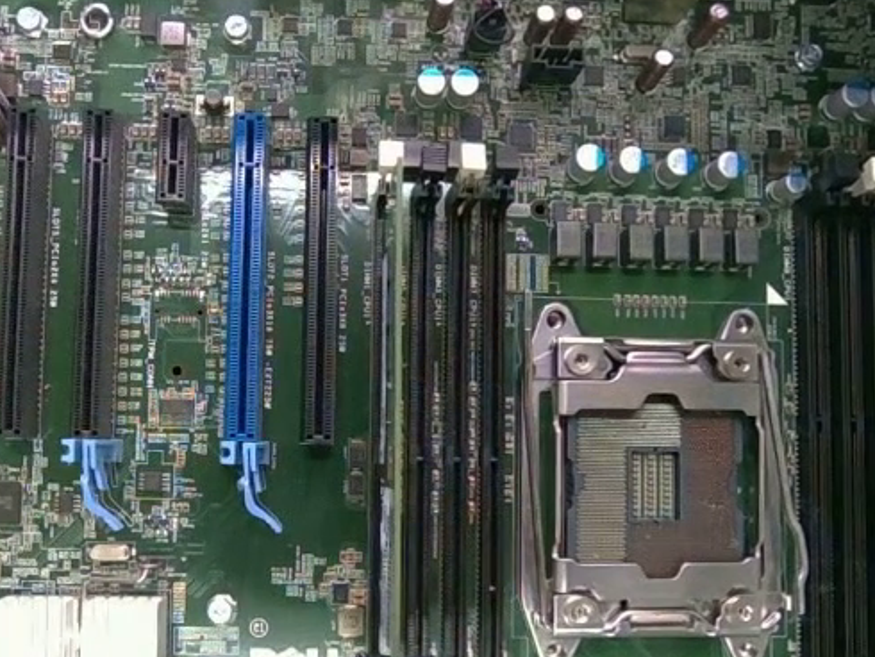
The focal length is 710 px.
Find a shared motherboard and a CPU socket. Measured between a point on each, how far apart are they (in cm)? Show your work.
Shared motherboard: at (281, 332), depth: about 20.0 cm
CPU socket: at (658, 525), depth: about 19.9 cm
Difference across the image: about 12.0 cm
Depth difference = 20.0 - 19.9 = 0.1 cm
Distance = sqrt(difference across the image^2 + depth difference^2) = sqrt(12.0^2 + 0.1^2) = 12.0 cm
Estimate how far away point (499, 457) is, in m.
0.199
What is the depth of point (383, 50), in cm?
20.6
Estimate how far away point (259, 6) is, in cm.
20.5
